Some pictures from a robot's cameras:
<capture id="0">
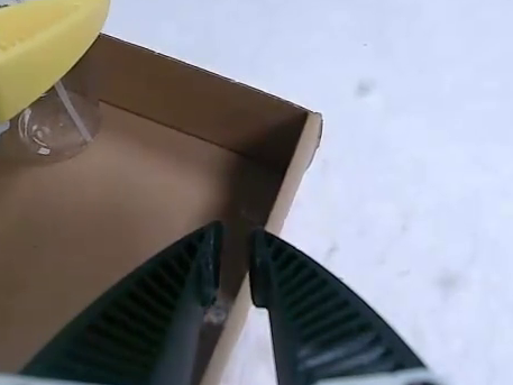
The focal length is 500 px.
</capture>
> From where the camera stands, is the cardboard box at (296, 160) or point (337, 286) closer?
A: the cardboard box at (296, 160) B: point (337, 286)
B: point (337, 286)
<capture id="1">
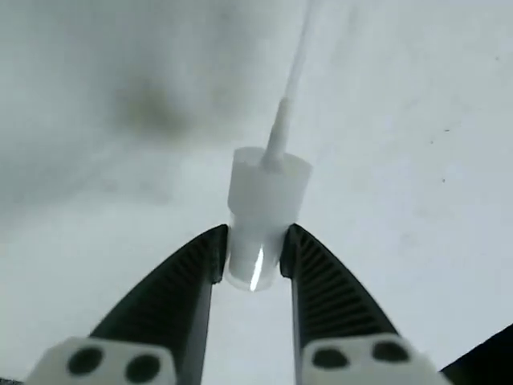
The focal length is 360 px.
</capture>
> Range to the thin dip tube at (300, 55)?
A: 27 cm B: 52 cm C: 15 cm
C: 15 cm
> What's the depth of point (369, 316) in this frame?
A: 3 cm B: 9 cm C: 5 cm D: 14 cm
B: 9 cm
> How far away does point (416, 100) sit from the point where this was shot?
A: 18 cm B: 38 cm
A: 18 cm
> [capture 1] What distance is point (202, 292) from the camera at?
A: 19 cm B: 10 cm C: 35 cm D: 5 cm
B: 10 cm
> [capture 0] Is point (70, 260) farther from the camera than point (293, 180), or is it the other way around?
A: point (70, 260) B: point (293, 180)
A: point (70, 260)
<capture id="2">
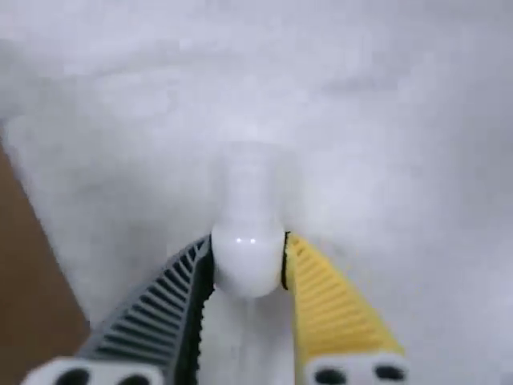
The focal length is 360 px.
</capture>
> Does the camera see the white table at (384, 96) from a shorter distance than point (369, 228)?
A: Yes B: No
A: Yes
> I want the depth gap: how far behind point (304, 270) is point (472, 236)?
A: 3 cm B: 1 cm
A: 3 cm
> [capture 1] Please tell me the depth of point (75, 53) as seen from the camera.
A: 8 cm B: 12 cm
B: 12 cm
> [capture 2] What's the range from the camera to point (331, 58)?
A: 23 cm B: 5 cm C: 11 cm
C: 11 cm
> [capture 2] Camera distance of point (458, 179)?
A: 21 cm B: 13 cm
B: 13 cm
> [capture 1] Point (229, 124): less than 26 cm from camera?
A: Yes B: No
A: Yes
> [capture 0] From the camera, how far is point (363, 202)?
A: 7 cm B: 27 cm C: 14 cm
B: 27 cm
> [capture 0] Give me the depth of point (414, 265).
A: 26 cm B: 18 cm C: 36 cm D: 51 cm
A: 26 cm
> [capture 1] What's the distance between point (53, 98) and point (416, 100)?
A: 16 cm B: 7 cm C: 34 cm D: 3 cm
A: 16 cm
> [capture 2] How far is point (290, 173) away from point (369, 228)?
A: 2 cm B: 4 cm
B: 4 cm
